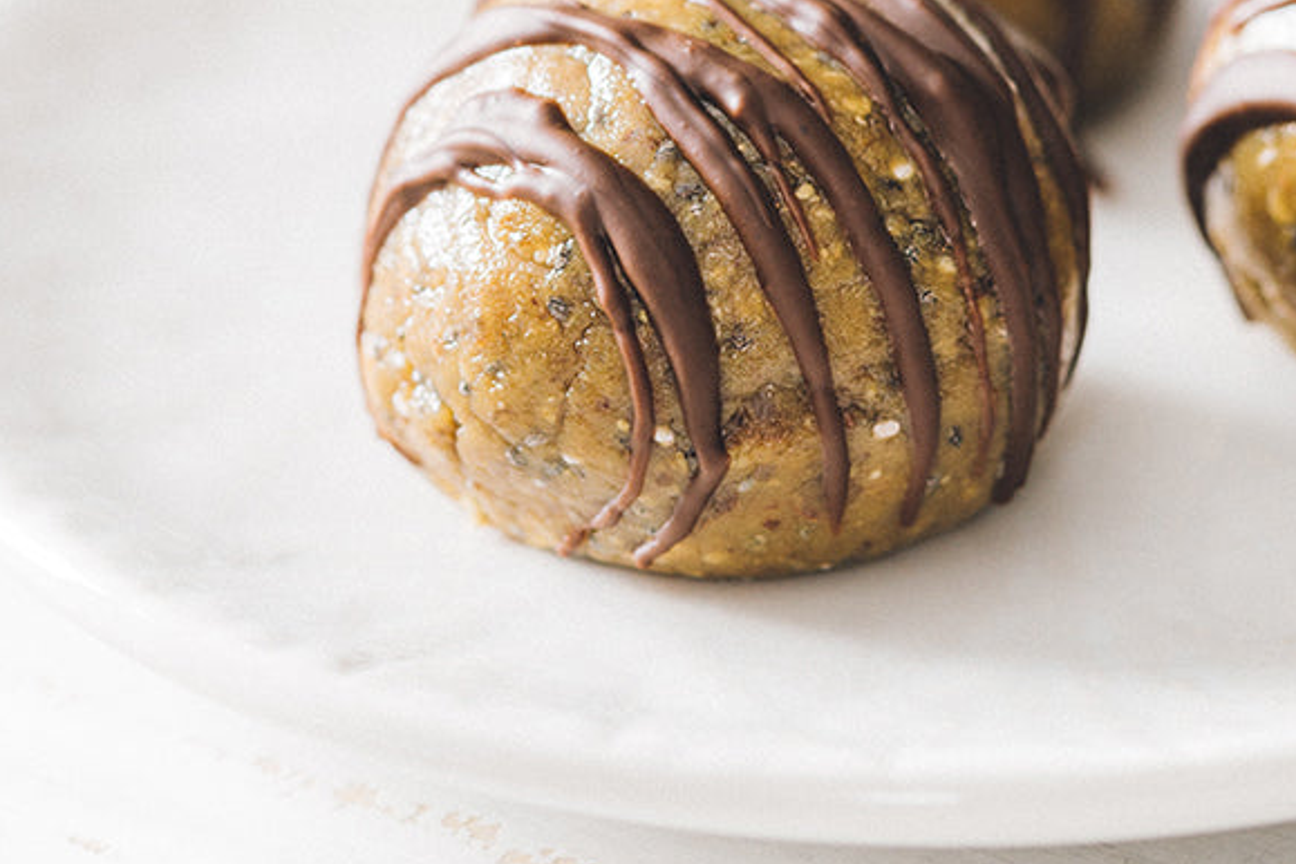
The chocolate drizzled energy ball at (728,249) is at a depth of 24 centimeters.
